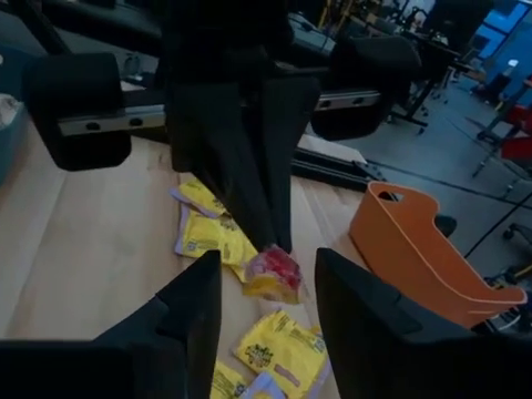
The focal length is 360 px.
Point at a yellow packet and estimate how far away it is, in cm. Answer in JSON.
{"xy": [280, 349], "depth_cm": 32.3}
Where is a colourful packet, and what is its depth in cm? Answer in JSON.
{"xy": [273, 273], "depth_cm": 12.2}
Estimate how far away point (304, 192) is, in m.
0.59
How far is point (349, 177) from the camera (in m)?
0.66
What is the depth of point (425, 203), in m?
0.55
